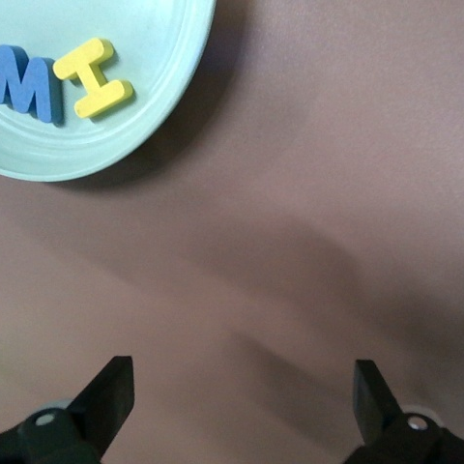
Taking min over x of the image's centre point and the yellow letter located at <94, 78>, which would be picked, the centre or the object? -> the object
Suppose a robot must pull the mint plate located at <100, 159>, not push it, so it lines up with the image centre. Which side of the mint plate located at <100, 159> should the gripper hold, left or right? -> right
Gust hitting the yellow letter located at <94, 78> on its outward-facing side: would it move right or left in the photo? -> right
